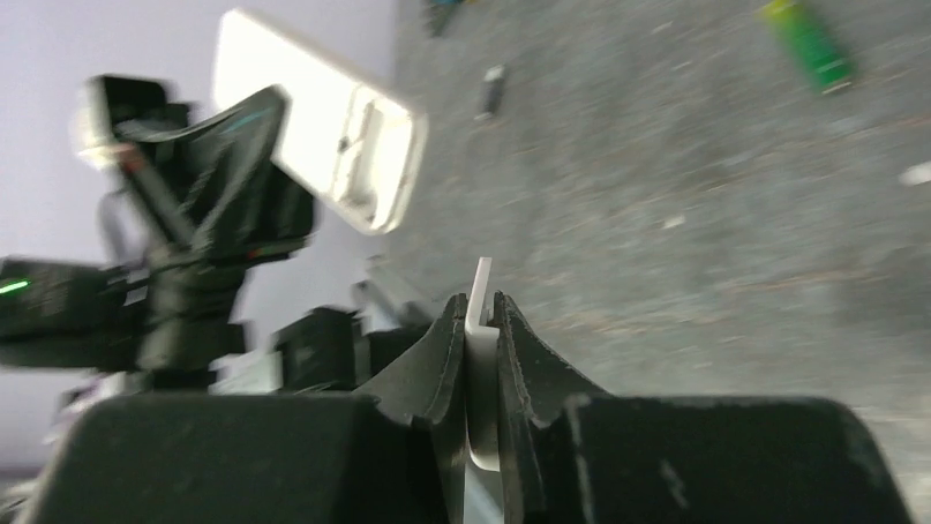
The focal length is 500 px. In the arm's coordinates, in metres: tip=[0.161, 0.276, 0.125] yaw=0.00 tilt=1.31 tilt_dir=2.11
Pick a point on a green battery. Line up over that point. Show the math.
Green battery: at (800, 30)
Going straight down, the gripper lands at: (741, 300)
Offset right in the picture ≈ 0.037 m
Offset up in the picture ≈ 0.096 m
Picture right, in the arm's axes = (cos(yaw), sin(yaw)) = (cos(0.00), sin(0.00)) = (1.000, 0.000)
Picture up, in the arm's axes = (-sin(yaw), cos(yaw)) = (0.000, 1.000)
Move = offset right × picture right + offset up × picture up = 0.037 × (1.000, 0.000) + 0.096 × (0.000, 1.000) = (0.037, 0.096) m
New position = tip + move = (0.161, 0.276) + (0.037, 0.096) = (0.198, 0.372) m
Distance to move = √(0.037² + 0.096²) = 0.103 m
Lined up before moving (within 0.02 m)? 0.103 ≥ 0.02, so no
